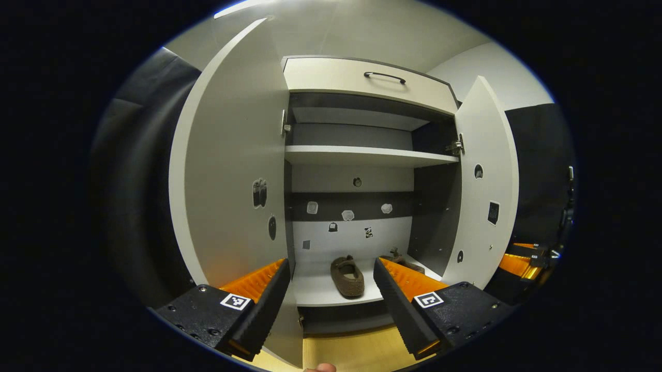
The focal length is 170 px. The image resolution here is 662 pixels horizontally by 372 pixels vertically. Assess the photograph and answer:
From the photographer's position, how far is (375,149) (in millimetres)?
326

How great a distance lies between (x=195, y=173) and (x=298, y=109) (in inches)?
16.88

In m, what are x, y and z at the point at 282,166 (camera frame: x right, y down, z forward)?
(-0.091, -0.047, 0.290)

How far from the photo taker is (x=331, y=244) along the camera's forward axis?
60.3 cm

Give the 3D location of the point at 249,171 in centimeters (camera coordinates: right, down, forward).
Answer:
(-8.1, -1.9, 14.7)

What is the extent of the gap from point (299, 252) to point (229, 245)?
21.35 inches

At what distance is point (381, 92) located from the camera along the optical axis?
0.31 meters

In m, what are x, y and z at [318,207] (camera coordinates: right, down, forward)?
(-0.048, 0.076, 0.591)

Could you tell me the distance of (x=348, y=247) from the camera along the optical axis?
0.61m

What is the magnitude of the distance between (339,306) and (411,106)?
2.247ft

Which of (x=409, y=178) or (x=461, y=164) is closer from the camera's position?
(x=461, y=164)

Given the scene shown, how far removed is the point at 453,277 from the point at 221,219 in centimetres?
59.1

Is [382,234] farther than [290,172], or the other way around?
[382,234]

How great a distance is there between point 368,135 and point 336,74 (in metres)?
0.33

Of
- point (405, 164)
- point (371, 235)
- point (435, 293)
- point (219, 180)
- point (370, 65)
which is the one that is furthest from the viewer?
point (371, 235)

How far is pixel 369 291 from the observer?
42.6 centimetres

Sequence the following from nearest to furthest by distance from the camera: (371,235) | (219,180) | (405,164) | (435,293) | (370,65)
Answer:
(435,293)
(219,180)
(370,65)
(405,164)
(371,235)

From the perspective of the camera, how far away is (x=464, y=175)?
35.5 cm

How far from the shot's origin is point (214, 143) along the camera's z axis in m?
0.08

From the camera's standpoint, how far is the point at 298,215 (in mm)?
582

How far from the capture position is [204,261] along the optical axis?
6.6 cm

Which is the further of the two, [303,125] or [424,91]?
[303,125]

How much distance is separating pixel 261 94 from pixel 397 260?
1.873ft
